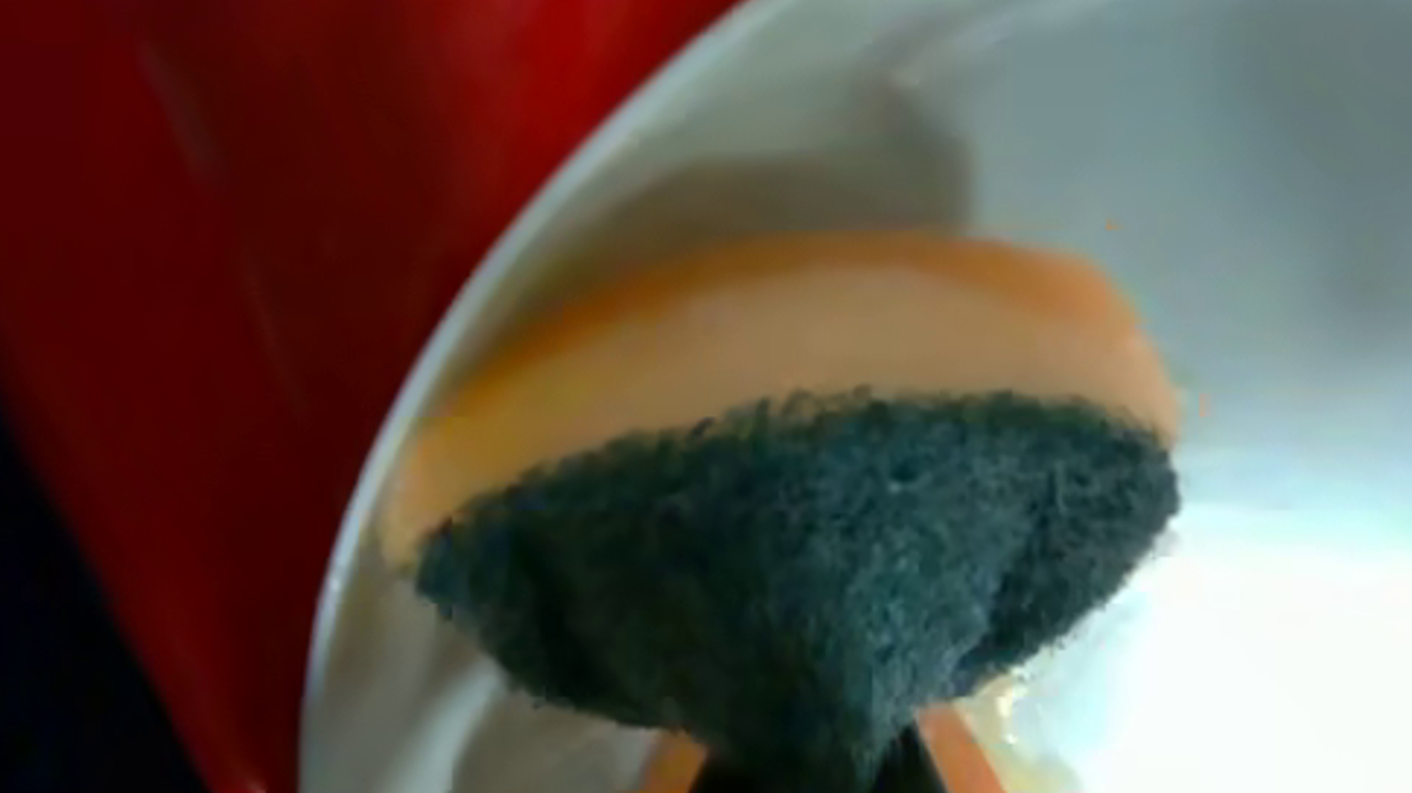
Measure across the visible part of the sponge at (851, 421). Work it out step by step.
Real size ≈ 5.9 cm
Edge pixels: (583, 707), (1015, 248)
Apparent size = √((1015 - 583)² + (707 - 248)²) = 630 px
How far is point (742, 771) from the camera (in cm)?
7.0
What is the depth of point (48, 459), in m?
0.08
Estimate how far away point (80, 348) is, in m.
0.08
